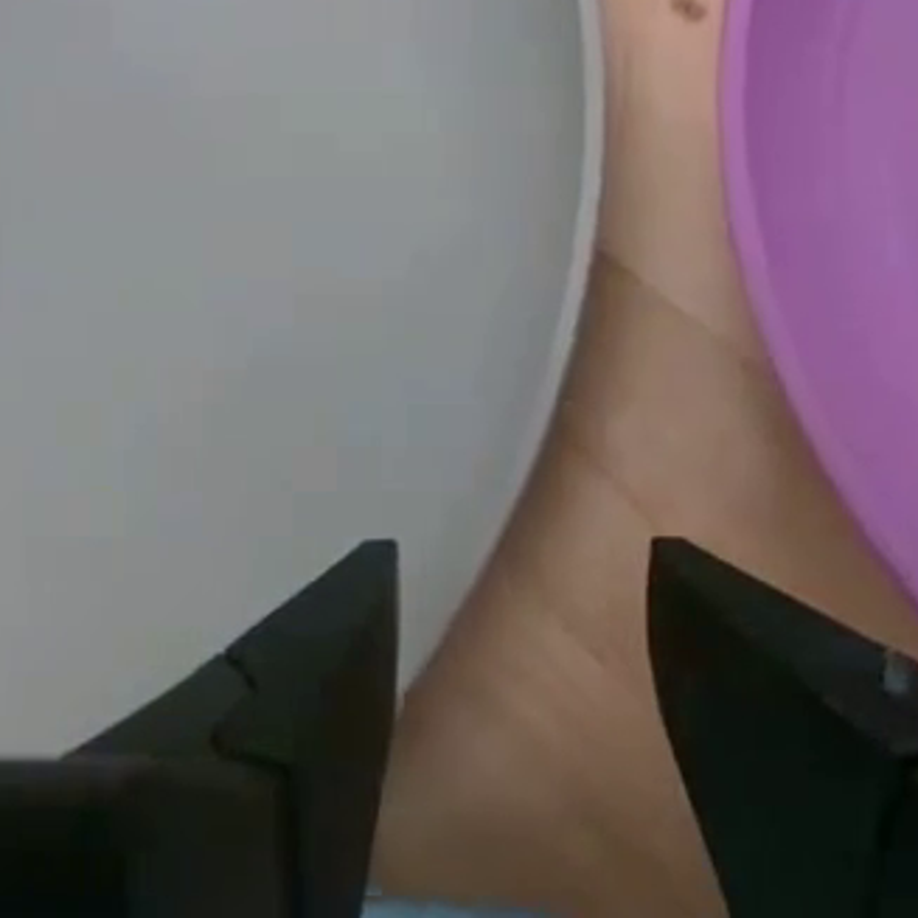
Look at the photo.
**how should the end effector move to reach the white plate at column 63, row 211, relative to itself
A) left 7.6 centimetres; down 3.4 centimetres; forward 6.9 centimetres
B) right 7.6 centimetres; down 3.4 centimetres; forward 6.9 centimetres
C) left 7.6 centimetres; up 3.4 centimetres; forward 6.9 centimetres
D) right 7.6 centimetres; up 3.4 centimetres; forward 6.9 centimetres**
C

